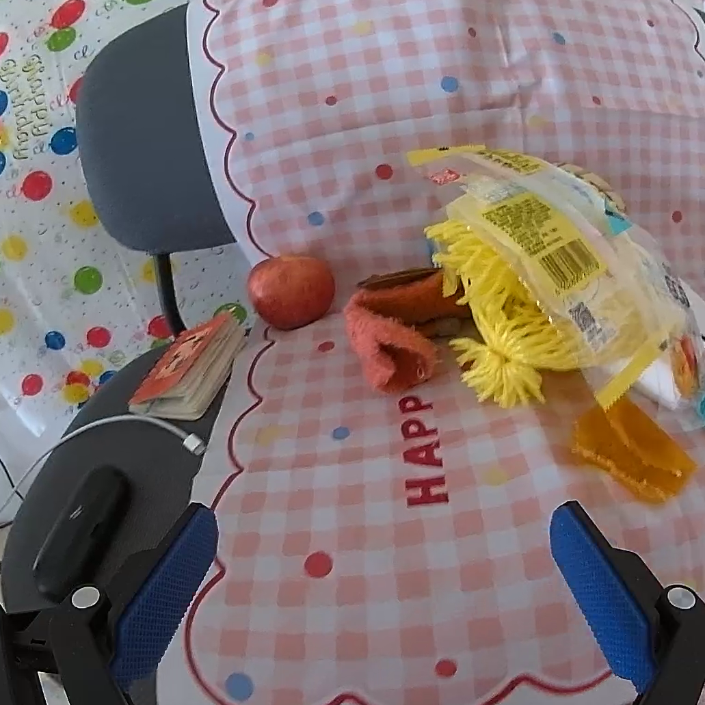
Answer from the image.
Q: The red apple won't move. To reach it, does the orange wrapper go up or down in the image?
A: up
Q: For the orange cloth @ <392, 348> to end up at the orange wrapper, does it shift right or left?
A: right
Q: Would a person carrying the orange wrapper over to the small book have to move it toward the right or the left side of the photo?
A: left
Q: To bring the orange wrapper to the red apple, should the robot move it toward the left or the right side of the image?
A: left
